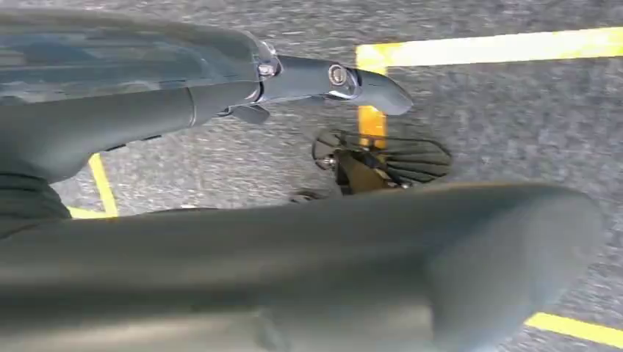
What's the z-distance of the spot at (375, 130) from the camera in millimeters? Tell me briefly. Approximately 587 millimetres.
